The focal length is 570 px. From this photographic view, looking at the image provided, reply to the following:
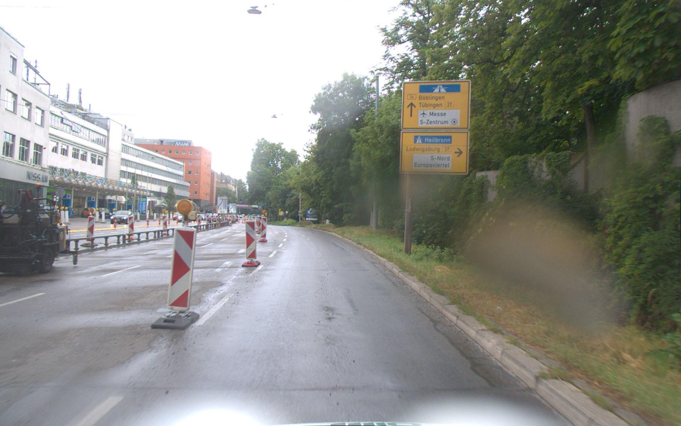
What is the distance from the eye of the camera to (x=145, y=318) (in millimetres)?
8000

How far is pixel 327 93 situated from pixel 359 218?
1124 centimetres

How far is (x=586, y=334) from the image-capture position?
268 inches

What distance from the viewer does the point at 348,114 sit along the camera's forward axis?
50.7m

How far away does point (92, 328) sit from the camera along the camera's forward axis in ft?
24.5

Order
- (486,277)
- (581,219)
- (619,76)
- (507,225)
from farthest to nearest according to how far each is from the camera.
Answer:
(507,225) → (581,219) → (486,277) → (619,76)

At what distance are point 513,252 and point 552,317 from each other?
7.05 metres

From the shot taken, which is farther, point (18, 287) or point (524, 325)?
point (18, 287)

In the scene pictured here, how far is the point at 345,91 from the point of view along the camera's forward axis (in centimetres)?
5096

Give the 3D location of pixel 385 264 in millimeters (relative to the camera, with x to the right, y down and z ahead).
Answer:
(1162, 1550, 16914)

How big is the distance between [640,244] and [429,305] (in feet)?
11.1

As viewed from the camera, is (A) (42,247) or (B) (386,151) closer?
(A) (42,247)

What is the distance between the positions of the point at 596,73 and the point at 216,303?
8355 mm

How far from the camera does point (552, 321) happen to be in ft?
26.0

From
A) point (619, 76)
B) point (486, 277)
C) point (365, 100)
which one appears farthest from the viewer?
point (365, 100)

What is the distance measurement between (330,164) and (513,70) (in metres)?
41.4

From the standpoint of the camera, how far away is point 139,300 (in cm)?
988

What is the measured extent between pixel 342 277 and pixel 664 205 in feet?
23.9

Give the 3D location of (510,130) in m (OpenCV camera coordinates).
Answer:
(7.53, -3.45, 26.23)

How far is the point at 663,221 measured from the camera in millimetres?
8757

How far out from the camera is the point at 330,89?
2025 inches

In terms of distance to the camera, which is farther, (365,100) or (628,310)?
(365,100)

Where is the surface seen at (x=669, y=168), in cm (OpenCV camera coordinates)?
(490, -60, 867)
